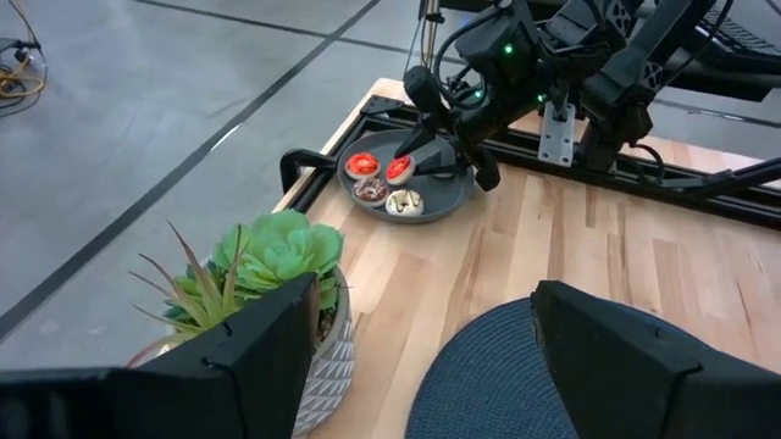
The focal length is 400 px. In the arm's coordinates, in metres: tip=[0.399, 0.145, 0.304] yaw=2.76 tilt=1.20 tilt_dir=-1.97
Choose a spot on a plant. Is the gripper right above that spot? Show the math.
Plant: pixel (294, 248)
Going straight down, the gripper lands: below the image
Gap right in the image ≈ -0.081 m
Gap up in the image ≈ 0.141 m
Image right, in the arm's axes = (cos(yaw), sin(yaw)) = (cos(2.76), sin(2.76)) = (-0.928, 0.372)
Image up, in the arm's axes = (-sin(yaw), cos(yaw)) = (-0.372, -0.928)
Move = gap right * image right + gap up * image up = -0.081 * (-0.928, 0.372) + 0.141 * (-0.372, -0.928) = (0.023, -0.161) m
New position = tip + move = (0.399, 0.145) + (0.023, -0.161) = (0.422, -0.016) m
Length of the move = sqrt(0.023^2 + (-0.161)^2) = 0.163 m
Lined up (within 0.02 m)? 0.163 >= 0.02, so no
